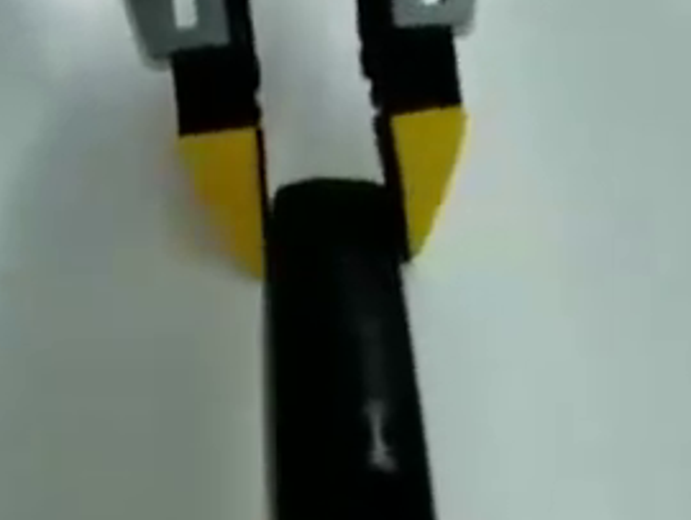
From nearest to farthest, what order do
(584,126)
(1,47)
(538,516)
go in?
(538,516), (584,126), (1,47)

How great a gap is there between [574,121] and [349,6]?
130 mm

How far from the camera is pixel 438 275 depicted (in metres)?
0.168

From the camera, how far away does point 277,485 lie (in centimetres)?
11.7

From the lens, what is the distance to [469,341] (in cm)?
15.5

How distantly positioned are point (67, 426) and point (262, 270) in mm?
75

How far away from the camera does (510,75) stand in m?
0.233

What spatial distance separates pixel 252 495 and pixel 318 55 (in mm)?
190

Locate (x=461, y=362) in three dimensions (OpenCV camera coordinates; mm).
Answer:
(33, 29, 151)

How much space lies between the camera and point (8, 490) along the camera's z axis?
0.127 metres

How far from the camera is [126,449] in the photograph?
13.5 cm

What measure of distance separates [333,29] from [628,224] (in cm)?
16.3

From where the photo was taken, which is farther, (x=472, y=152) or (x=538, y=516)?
(x=472, y=152)

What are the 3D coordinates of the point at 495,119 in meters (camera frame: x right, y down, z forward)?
(0.060, -0.060, 0.214)

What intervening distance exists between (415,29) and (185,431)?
0.405 feet

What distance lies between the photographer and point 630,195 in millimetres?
192

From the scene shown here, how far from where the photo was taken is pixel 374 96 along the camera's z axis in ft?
0.469

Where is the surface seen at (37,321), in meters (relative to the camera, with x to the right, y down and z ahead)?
(-0.103, 0.016, 0.159)

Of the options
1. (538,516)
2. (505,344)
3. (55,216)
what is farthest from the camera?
(55,216)

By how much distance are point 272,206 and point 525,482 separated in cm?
11.0

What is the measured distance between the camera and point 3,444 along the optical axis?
13.5cm

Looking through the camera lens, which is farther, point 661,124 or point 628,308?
point 661,124

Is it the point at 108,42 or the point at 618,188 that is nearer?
the point at 618,188
